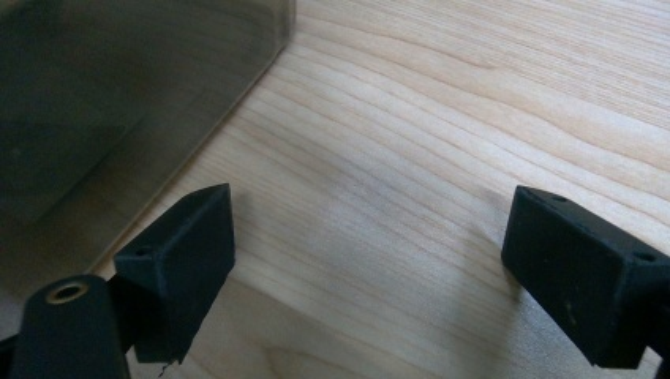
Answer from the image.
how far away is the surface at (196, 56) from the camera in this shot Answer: 140 mm
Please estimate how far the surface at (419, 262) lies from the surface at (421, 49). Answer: 90 mm
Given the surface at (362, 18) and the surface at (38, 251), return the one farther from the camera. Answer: The surface at (362, 18)
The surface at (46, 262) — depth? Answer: 99 mm
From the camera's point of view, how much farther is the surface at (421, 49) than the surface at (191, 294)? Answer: 72 mm
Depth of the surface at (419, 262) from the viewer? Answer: 100 mm
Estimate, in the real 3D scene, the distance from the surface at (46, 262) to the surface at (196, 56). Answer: 91 mm
